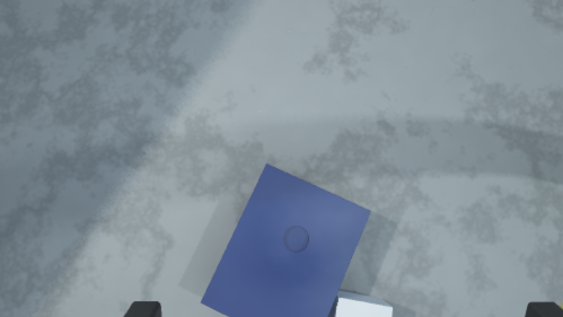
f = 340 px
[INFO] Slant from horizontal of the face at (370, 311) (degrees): 0
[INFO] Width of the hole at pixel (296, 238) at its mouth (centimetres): 3
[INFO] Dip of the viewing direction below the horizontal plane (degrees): 79
